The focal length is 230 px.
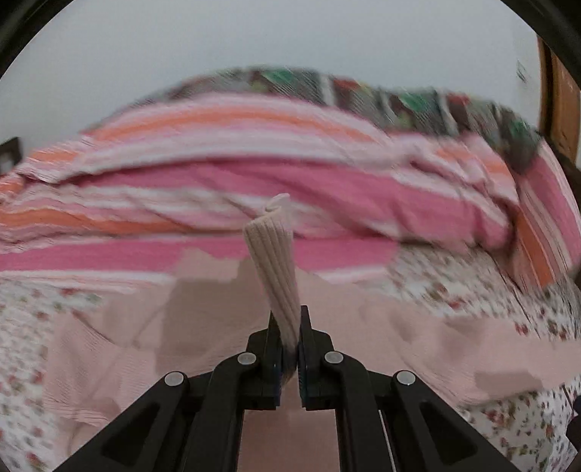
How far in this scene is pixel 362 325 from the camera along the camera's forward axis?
240mm

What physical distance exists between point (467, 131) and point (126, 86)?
859 mm

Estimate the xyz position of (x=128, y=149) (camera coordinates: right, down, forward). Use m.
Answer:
(-0.235, -0.132, 0.265)

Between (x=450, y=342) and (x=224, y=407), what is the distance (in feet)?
0.90

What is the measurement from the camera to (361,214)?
320 mm

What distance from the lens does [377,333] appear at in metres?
0.23

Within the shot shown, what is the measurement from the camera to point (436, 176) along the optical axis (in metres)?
0.33

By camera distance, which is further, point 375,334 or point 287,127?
point 287,127

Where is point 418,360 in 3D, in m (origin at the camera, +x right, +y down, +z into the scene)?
(0.136, 0.128, 0.193)

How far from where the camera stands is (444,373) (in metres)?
0.17

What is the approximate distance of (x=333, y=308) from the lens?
262 millimetres

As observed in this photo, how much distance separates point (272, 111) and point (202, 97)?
14.3 centimetres

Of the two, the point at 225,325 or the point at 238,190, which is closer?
the point at 225,325

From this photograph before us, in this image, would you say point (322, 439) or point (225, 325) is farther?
point (225, 325)

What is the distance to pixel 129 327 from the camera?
0.21 metres

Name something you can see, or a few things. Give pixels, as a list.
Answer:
- sweater cuff [270,251]

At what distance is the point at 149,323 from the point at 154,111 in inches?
13.28

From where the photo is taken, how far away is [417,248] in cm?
39.1
